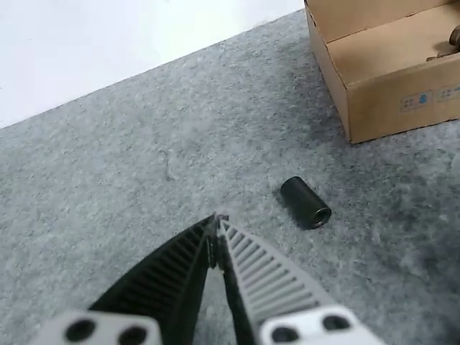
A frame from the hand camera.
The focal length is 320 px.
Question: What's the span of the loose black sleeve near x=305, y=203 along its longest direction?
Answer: ~3.7 cm.

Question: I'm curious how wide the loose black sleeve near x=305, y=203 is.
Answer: ~2.2 cm.

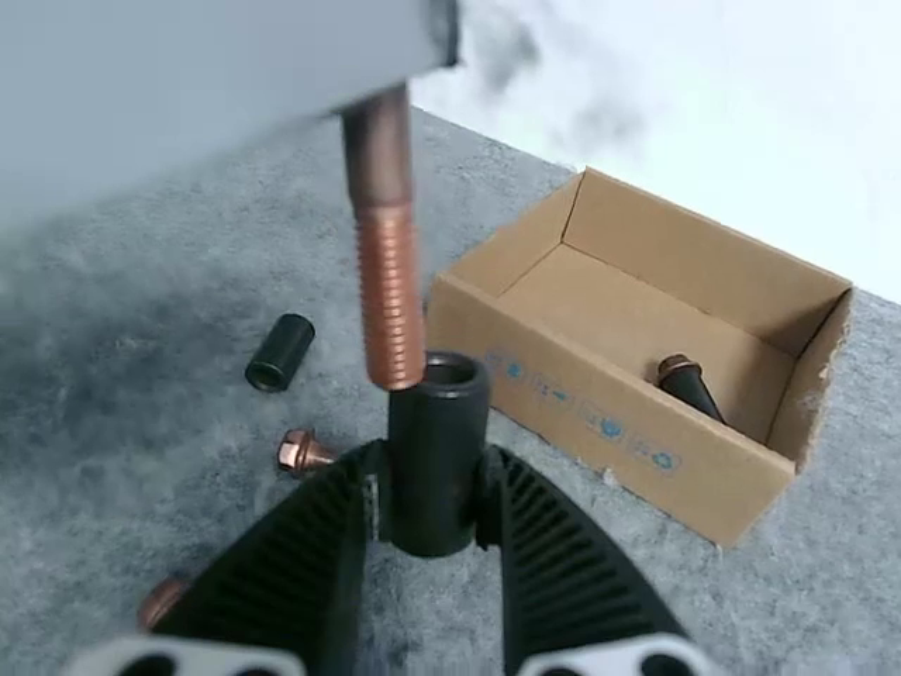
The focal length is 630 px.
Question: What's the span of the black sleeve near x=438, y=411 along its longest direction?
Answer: ~4.1 cm.

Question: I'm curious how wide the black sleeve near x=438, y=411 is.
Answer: ~1.9 cm.

